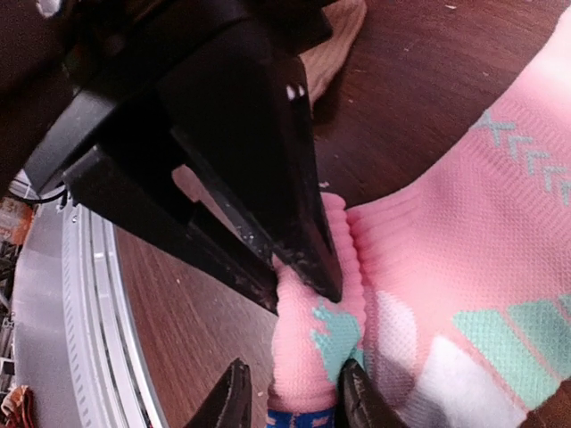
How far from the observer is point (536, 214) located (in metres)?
0.075

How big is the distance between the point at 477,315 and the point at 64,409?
0.362m

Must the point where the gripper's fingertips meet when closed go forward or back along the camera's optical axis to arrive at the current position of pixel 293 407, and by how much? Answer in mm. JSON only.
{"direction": "back", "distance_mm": 22}

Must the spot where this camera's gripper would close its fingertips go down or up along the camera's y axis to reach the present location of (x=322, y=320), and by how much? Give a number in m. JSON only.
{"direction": "up", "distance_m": 0.024}

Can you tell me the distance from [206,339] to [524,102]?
17.9cm

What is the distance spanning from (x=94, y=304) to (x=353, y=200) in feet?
0.773

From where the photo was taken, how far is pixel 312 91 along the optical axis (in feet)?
0.500

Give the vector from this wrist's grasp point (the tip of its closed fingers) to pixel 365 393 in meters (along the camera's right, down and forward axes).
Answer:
(0.018, -0.006, -0.024)

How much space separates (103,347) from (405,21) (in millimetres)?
307

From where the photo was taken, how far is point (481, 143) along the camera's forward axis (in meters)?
0.095

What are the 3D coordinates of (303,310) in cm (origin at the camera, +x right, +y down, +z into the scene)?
(0.4, 2.8, 8.3)

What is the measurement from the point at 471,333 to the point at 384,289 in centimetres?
3.4

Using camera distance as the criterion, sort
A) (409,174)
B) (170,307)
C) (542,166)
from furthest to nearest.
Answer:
(170,307) → (409,174) → (542,166)

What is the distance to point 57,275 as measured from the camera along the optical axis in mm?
302

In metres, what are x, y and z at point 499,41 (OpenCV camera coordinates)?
(0.100, -0.082, 0.104)

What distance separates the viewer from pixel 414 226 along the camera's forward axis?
0.327 ft

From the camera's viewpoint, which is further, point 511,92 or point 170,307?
point 170,307

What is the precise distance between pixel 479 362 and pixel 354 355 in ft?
0.133

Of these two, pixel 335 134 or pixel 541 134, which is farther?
pixel 335 134

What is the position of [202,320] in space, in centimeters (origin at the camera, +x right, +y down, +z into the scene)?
(-4.5, 5.6, 14.5)

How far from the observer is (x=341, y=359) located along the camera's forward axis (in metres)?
0.081

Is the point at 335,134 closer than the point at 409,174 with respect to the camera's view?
No

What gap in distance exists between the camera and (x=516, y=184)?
0.082 m

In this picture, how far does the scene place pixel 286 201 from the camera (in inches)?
2.49

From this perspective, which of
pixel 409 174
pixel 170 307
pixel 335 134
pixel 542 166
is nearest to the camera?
pixel 542 166

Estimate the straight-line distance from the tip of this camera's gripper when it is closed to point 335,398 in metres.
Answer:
0.021

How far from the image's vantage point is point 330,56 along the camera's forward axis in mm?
154
